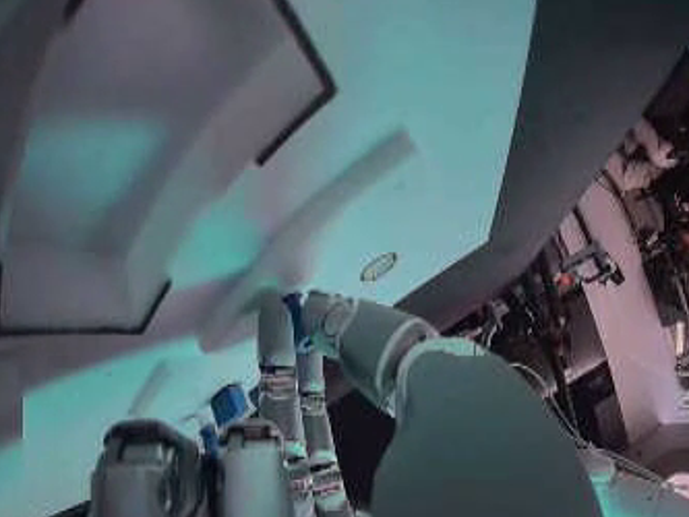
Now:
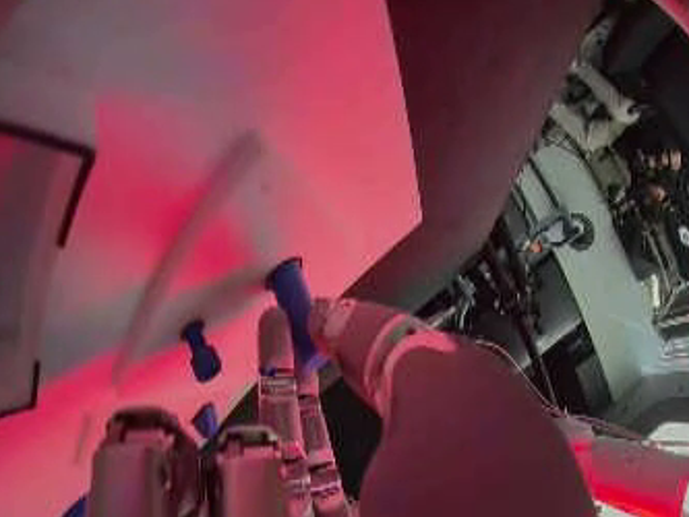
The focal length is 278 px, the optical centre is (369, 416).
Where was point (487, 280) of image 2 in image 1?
[521, 305]
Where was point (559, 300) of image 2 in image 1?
[586, 336]
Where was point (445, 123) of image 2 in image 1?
[531, 159]
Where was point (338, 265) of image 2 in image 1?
[413, 269]
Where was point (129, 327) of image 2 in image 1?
[238, 280]
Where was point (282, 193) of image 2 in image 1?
[403, 191]
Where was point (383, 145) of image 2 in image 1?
[484, 170]
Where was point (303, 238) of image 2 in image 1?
[400, 237]
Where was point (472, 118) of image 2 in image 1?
[551, 159]
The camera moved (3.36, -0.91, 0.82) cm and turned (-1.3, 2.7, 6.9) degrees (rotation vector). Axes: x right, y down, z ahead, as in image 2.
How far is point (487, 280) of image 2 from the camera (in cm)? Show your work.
Same point in image 1: (521, 305)
Lens distortion: too large to triangulate
Estimated depth ≈ 58.0 cm
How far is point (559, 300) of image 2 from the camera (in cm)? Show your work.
Same point in image 1: (586, 336)
Lens distortion: too large to triangulate
Estimated depth ≈ 125.4 cm
